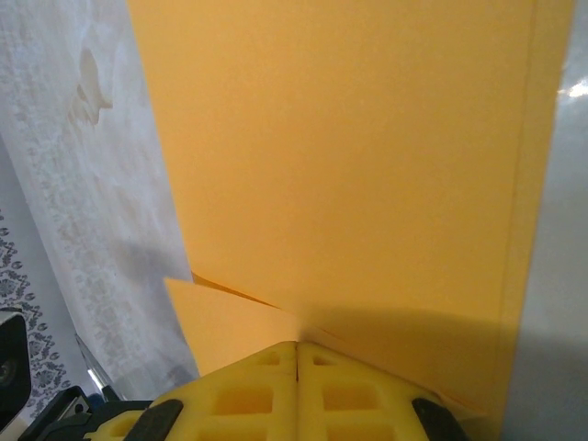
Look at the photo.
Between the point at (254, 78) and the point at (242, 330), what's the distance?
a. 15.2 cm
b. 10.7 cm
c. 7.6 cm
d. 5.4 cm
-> c
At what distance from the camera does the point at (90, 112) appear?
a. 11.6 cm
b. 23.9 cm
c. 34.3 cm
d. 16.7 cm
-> d
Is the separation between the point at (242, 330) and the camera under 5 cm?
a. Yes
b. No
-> b
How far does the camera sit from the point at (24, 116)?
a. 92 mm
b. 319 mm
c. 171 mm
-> b
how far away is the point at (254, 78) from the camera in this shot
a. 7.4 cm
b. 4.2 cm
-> a
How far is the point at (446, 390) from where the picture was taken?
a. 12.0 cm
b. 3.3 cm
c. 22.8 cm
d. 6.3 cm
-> d
